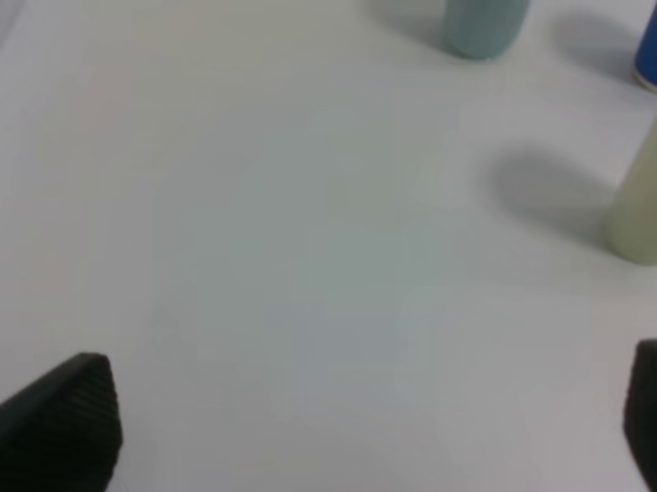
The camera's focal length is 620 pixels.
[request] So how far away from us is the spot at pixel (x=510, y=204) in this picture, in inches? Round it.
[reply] 15
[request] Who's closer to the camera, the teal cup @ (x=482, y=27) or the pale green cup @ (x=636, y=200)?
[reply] pale green cup
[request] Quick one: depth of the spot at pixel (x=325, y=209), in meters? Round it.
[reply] 0.38
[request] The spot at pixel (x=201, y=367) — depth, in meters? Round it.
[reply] 0.31
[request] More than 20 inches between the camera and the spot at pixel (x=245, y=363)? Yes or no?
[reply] No.
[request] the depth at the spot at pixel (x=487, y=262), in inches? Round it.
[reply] 14
